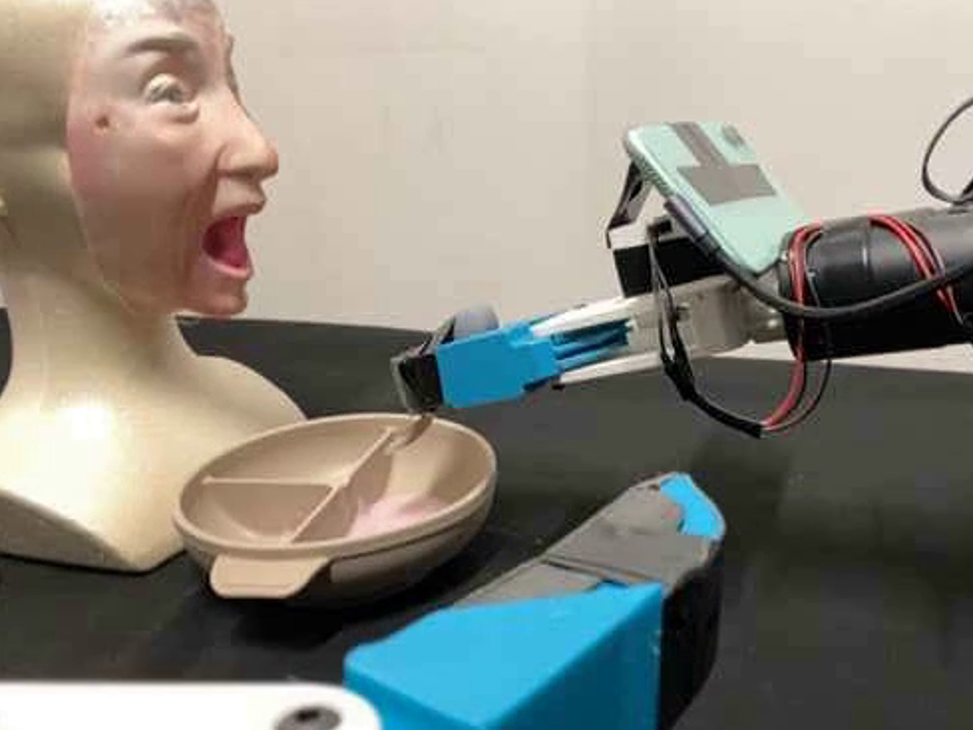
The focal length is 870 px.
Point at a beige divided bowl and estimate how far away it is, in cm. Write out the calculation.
Pixel: (279, 518)
Endpoints: (178, 506), (490, 506)
Size in pixels = 490 - 178 = 312 px
True size: about 16.3 cm
Distance from the camera = focal length * true size / size in pixels = 870 * 16.3 / 312 = 45.5 cm
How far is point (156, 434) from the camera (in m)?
0.510
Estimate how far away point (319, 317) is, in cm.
87.1
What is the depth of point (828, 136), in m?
0.653
